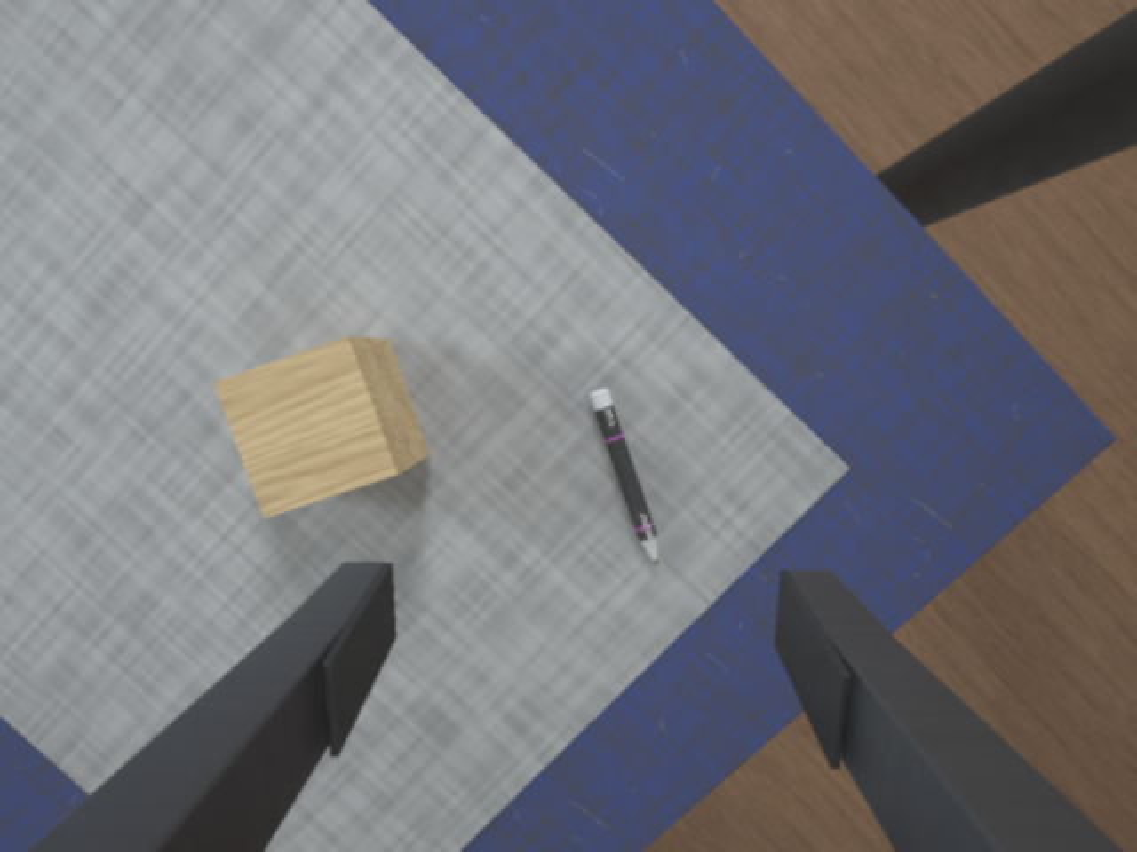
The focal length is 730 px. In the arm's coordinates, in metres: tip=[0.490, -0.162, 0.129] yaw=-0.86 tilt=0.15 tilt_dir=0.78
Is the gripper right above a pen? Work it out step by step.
Pen: pixel (626, 471)
Spot straight below the gripper: (592, 447)
Offset right in the image ≈ 0.016 m
Offset up in the image ≈ -0.010 m
Image right, in the arm's axes = (cos(yaw), sin(yaw)) = (cos(-0.86), sin(-0.86)) = (0.652, -0.758)
Image up, in the arm's axes = (-sin(yaw), cos(yaw)) = (0.758, 0.652)
Move = offset right × image right + offset up × image up = 0.016 × (0.652, -0.758) + (-0.010) × (0.758, 0.652) = (0.003, -0.019) m
Goal = tip + move = (0.490, -0.162) + (0.003, -0.019) = (0.493, -0.181) m
Length of the move = √(0.003² + (-0.019)²) = 0.019 m
Lined up (within 0.02 m)? 0.019 < 0.02, so yes
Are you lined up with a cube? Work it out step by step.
Cube: pixel (322, 423)
Spot straight below the gripper: (592, 447)
Offset right in the image ≈ -0.109 m
Offset up in the image ≈ 0.016 m
Image right, in the arm's axes = (cos(yaw), sin(yaw)) = (cos(-0.86), sin(-0.86)) = (0.652, -0.758)
Image up, in the arm's axes = (-sin(yaw), cos(yaw)) = (0.758, 0.652)
Move = offset right × image right + offset up × image up = -0.109 × (0.652, -0.758) + 0.016 × (0.758, 0.652) = (-0.059, 0.093) m
Goal = tip + move = (0.490, -0.162) + (-0.059, 0.093) = (0.431, -0.069) m
Length of the move = √((-0.059)² + 0.093²) = 0.110 m
Lined up (within 0.02 m)? 0.110 ≥ 0.02, so no
